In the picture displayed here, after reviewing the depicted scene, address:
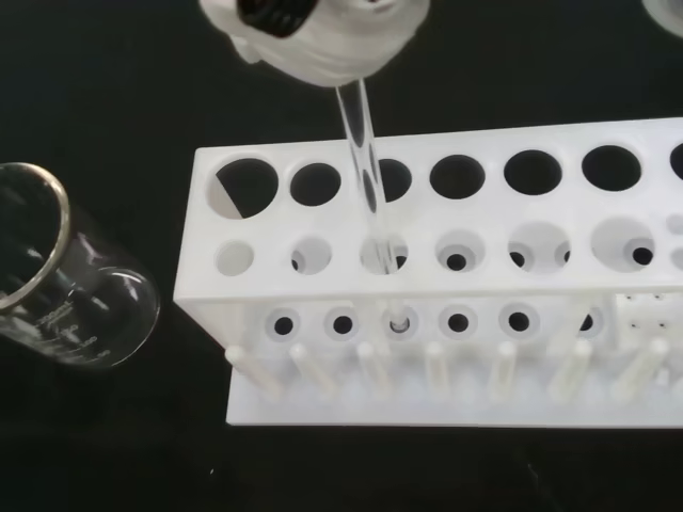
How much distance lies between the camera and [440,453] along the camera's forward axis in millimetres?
299

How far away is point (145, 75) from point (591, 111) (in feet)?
0.900

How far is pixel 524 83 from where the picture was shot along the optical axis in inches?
14.94

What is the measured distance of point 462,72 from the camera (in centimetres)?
38.9

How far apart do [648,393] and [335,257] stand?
15.7cm

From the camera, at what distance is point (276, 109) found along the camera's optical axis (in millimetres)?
397

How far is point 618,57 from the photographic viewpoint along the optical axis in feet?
1.239

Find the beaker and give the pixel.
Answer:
(64, 277)

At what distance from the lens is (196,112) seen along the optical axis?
0.405m

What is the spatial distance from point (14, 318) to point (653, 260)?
0.248 meters

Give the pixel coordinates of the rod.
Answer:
(365, 172)

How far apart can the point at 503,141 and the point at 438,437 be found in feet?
0.453

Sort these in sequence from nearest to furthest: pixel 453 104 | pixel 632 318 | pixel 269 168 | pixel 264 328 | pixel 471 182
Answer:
pixel 269 168, pixel 632 318, pixel 264 328, pixel 471 182, pixel 453 104

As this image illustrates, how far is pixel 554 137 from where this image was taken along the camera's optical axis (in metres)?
0.259

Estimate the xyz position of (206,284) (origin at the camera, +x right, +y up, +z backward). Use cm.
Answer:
(-5.4, -1.1, -25.4)

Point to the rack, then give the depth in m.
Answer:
(448, 286), 0.238 m

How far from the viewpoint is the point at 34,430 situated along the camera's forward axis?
1.089ft

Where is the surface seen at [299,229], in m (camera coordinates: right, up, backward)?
(-0.018, 0.011, -0.258)

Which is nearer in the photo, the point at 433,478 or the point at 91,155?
the point at 433,478

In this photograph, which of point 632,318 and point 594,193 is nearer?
point 594,193
